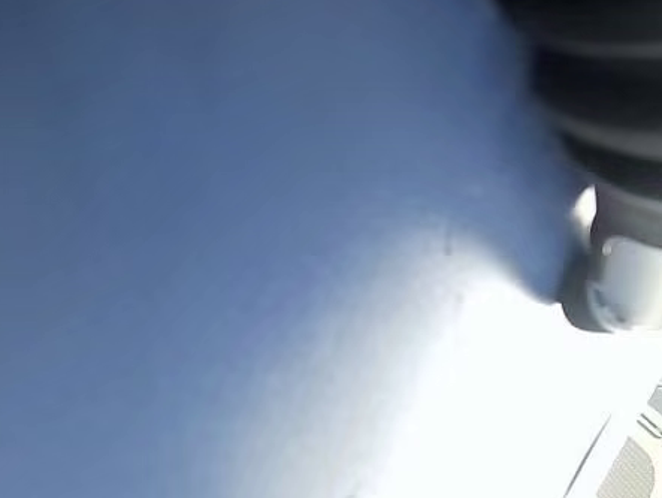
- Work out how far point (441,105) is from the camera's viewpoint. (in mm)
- ~69 millimetres
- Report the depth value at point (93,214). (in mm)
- ~58 millimetres
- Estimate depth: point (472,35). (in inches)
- ~3 inches
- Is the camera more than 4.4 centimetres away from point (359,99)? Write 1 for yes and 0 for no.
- 1
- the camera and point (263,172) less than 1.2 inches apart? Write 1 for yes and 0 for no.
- 0
